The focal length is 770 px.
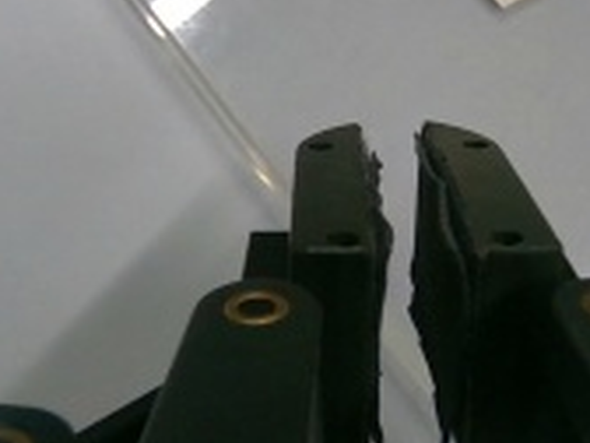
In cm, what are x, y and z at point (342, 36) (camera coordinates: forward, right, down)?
(14.7, 0.9, -3.5)

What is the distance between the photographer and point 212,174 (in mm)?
129

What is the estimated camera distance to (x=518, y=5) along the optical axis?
168mm

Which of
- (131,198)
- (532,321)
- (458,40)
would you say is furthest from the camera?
(458,40)

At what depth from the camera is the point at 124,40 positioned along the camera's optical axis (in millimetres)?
136

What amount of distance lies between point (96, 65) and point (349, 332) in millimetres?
78

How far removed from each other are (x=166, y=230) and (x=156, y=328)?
16mm

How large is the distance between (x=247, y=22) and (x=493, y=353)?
0.09 meters

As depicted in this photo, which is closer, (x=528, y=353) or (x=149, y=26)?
(x=528, y=353)

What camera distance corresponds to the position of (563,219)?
5.68 inches

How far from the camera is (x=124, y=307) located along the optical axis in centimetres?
11.6

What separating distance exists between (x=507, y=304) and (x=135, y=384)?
60mm

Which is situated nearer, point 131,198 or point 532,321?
point 532,321

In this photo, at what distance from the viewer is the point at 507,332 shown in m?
0.07

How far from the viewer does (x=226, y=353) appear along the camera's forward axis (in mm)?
65

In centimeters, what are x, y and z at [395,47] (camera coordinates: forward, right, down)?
(15.0, 2.0, -3.4)

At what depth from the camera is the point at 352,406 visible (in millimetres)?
76

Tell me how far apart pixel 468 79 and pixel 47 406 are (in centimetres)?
9.9

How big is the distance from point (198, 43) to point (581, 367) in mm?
95

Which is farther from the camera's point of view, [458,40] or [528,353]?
[458,40]

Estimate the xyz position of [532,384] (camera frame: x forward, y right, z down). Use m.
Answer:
(0.076, 0.024, 0.017)

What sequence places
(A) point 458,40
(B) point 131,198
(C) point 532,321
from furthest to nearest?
(A) point 458,40 > (B) point 131,198 > (C) point 532,321

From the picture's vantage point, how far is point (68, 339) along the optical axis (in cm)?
11.2
